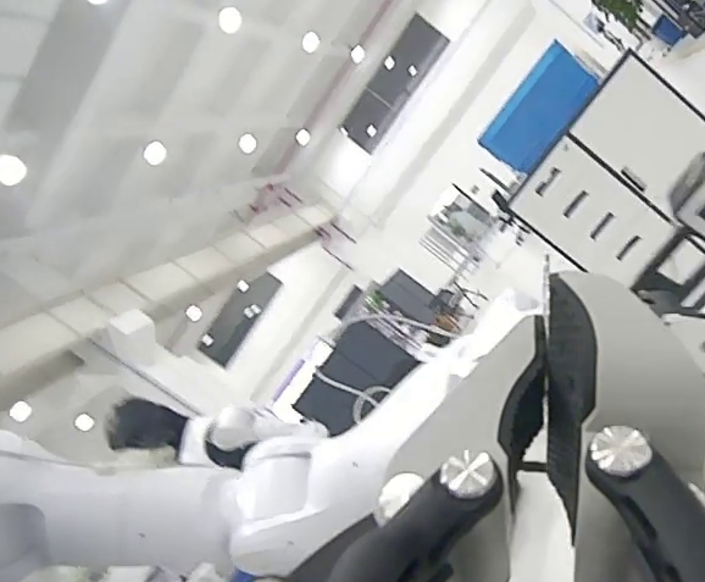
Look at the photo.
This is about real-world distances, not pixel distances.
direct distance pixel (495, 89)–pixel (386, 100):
1.2 m
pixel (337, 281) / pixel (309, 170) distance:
1.3 m
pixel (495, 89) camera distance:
5.9 m
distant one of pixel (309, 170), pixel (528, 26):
pixel (309, 170)
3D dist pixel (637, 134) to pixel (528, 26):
4.6 m
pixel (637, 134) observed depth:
1.8 m
